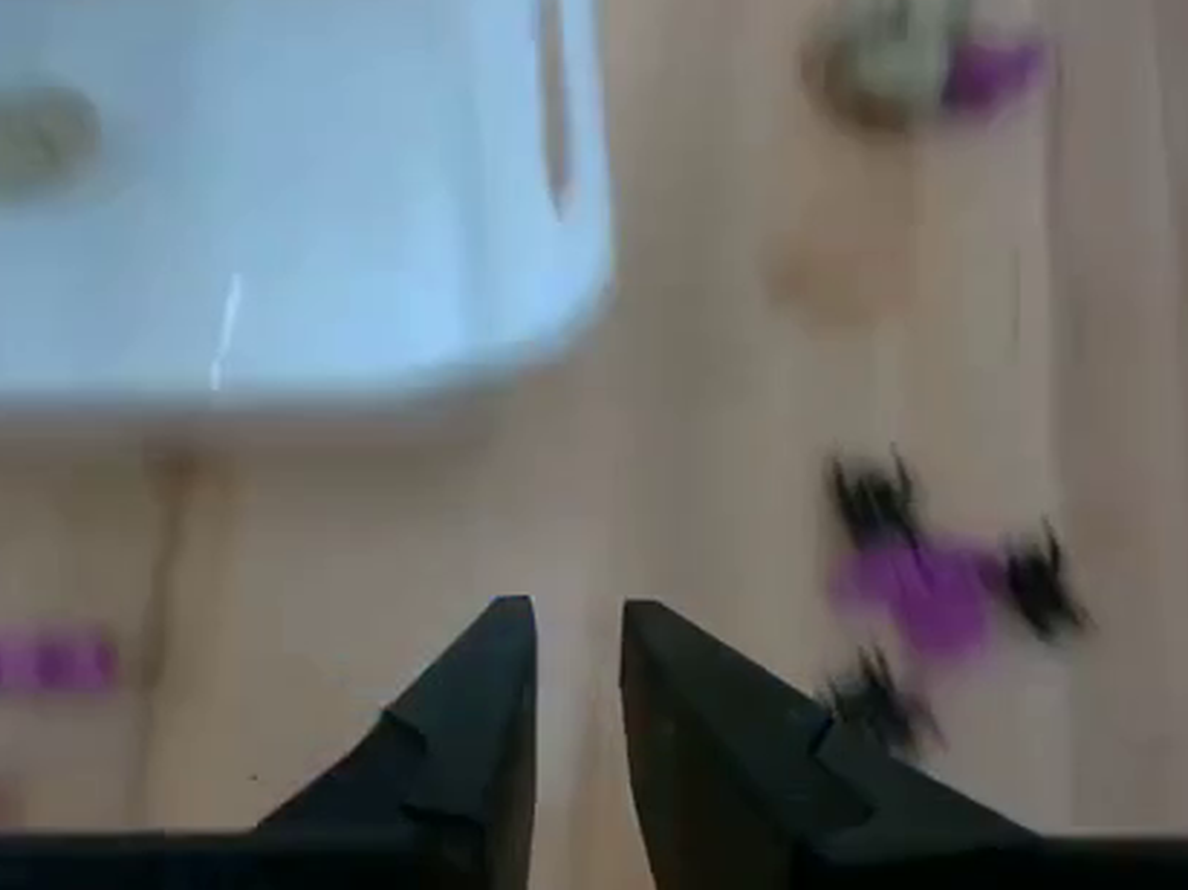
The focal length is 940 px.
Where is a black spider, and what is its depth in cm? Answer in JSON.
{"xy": [877, 501], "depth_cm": 24.9}
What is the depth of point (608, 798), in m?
0.223
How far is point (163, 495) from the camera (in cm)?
22.2
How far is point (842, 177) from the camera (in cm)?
27.4
